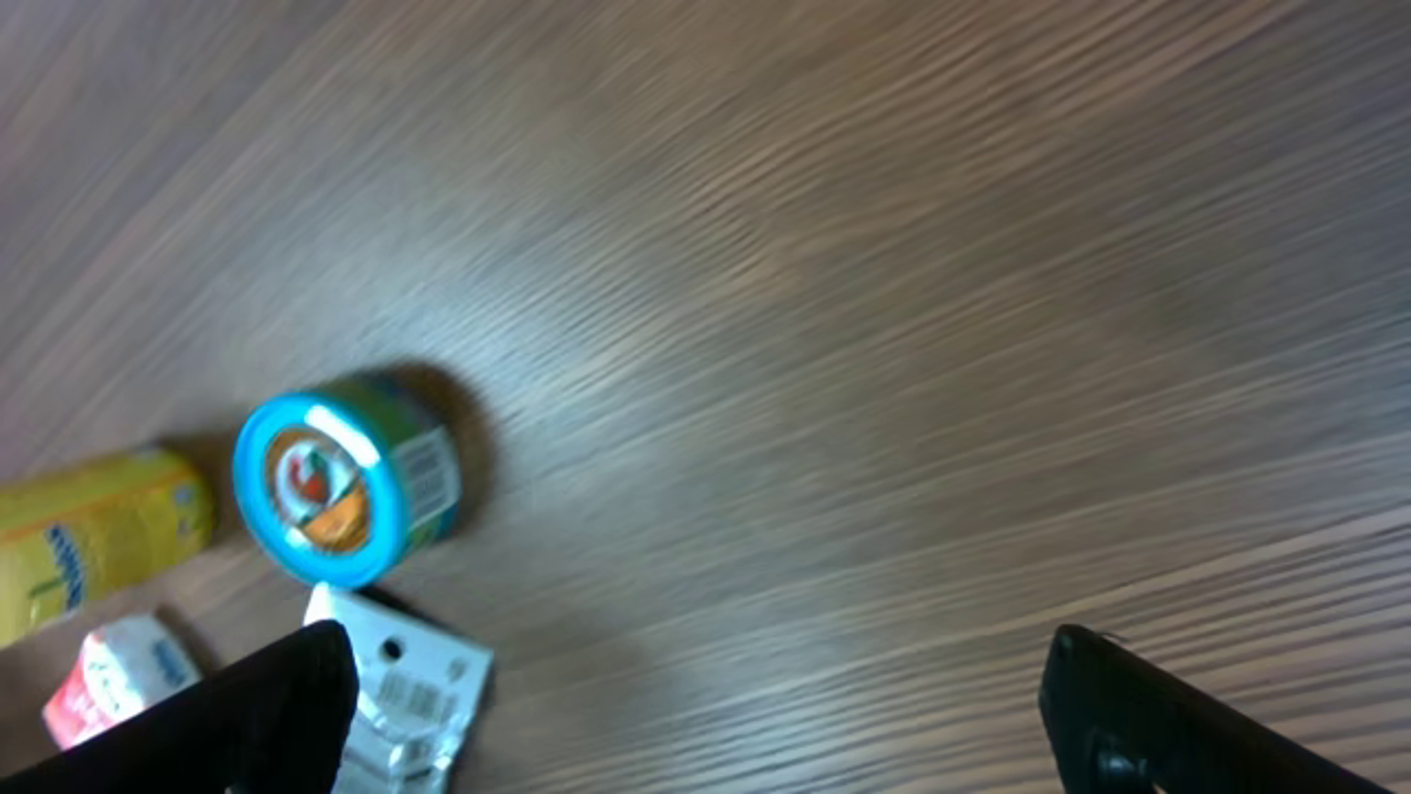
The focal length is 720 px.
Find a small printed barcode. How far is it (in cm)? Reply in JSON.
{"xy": [428, 453], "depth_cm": 25.0}
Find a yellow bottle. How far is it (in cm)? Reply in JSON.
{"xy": [111, 519], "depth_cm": 27.3}
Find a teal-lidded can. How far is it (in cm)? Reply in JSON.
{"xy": [345, 470], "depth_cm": 24.0}
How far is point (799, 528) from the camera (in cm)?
22.8
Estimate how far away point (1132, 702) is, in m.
0.075
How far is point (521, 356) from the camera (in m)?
0.245
